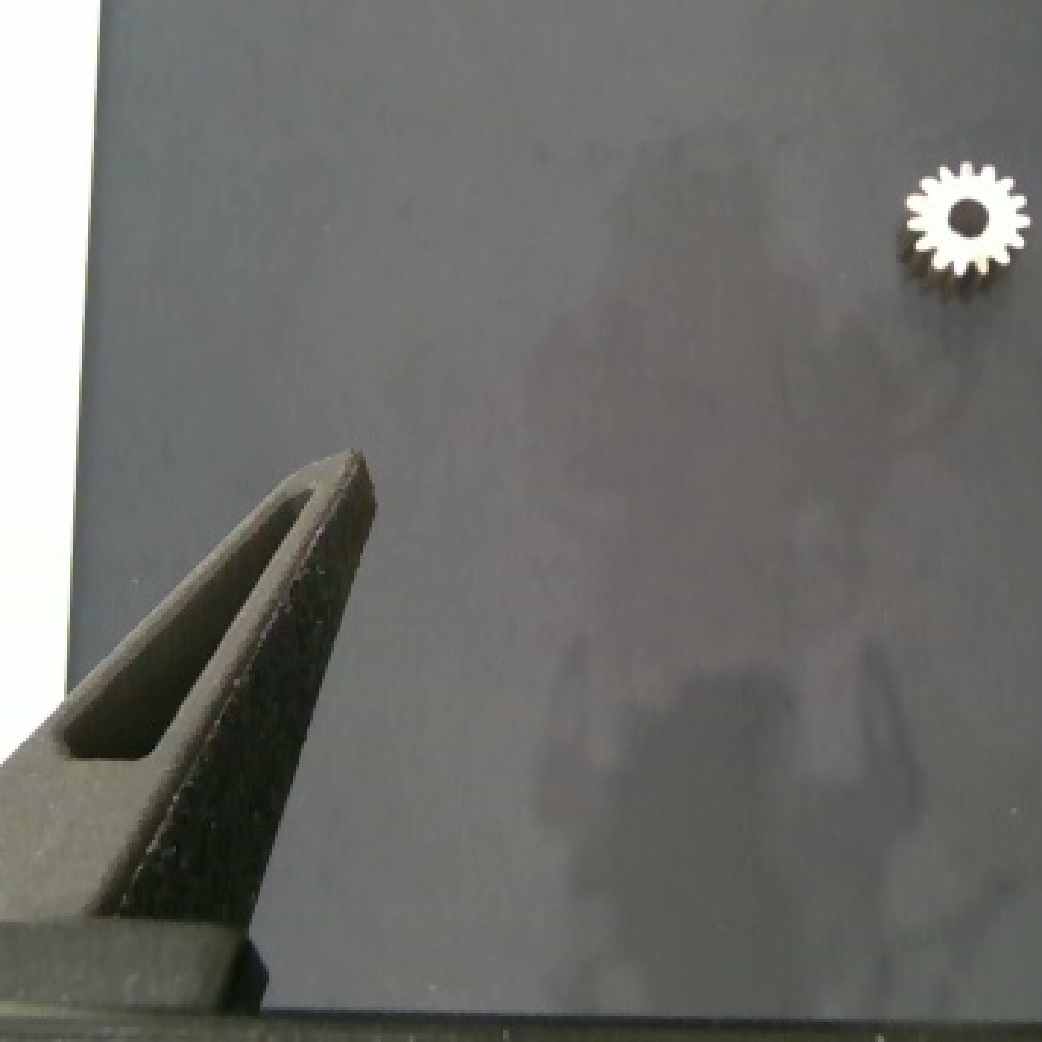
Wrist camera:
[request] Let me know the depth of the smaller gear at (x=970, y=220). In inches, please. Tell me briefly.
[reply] The distance between the lens and the smaller gear at (x=970, y=220) is 13.5 in.
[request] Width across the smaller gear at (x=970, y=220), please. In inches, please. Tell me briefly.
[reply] The smaller gear at (x=970, y=220) has a width of 1.7 in.
